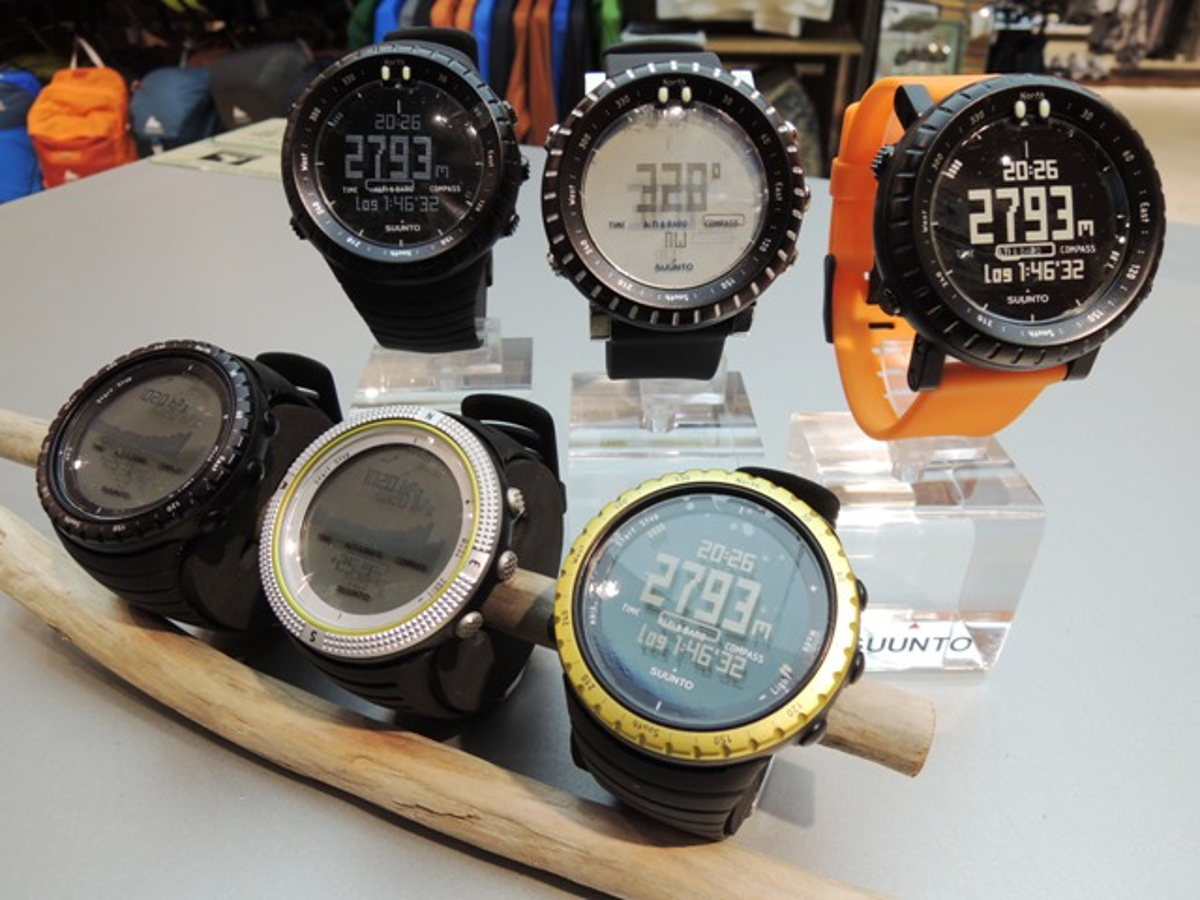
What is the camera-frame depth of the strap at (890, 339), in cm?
17.1
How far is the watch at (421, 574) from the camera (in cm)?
18.3
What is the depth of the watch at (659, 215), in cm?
18.3
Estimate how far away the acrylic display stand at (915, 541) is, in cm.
20.5
